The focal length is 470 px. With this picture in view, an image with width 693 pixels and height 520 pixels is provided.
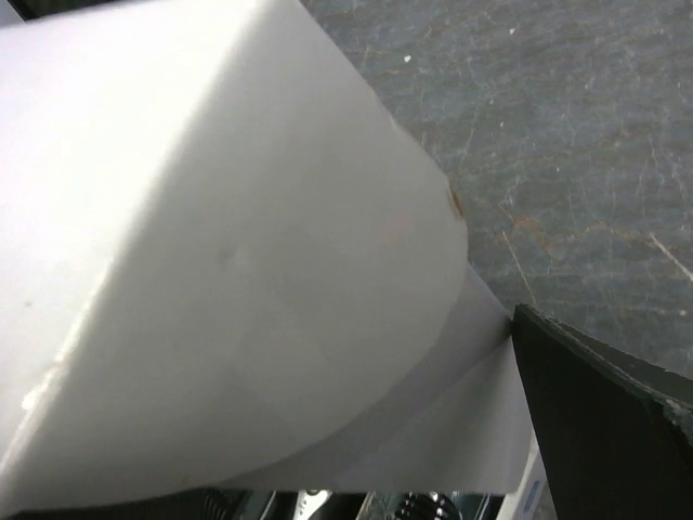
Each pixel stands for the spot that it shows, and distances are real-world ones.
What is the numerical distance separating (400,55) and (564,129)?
0.19m

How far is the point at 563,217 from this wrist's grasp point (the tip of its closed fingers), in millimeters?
203

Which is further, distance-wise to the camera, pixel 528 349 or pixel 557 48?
pixel 557 48

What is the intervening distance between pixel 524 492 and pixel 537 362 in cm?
11.7

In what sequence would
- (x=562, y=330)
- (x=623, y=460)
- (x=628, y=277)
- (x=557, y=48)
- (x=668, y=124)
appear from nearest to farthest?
(x=623, y=460)
(x=562, y=330)
(x=628, y=277)
(x=668, y=124)
(x=557, y=48)

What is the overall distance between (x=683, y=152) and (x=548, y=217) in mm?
88

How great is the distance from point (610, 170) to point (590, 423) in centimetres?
25.1

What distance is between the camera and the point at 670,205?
10.37 inches

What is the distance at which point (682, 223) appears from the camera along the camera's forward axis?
0.26 m

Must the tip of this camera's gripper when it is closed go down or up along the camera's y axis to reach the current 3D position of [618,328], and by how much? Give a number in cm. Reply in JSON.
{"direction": "down", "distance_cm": 2.1}

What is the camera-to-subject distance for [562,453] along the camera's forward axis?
10.7 centimetres

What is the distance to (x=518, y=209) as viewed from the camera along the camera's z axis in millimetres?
315

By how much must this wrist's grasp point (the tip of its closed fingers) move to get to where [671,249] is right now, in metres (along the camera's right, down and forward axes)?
(0.177, -0.024, 0.105)

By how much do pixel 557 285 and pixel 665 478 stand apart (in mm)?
230

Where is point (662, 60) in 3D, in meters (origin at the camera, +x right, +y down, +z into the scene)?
(0.215, -0.136, 0.302)

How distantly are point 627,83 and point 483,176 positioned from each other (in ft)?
0.38

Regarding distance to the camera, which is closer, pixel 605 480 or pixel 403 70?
pixel 605 480

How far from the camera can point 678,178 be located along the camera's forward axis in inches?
10.50

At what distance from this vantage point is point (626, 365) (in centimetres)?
9.0

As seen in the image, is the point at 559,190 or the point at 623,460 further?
the point at 559,190

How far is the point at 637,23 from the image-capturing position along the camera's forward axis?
1.061 ft

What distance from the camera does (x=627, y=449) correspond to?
0.08 m

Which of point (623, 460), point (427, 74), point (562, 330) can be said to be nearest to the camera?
point (623, 460)

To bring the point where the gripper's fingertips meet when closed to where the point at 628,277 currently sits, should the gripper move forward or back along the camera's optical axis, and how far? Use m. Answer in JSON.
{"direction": "forward", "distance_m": 0.111}

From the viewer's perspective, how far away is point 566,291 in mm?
276

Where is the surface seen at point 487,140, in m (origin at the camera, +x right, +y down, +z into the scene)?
(0.109, -0.092, 0.351)

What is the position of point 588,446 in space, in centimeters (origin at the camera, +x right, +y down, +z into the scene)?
(5.0, 3.9, 9.3)
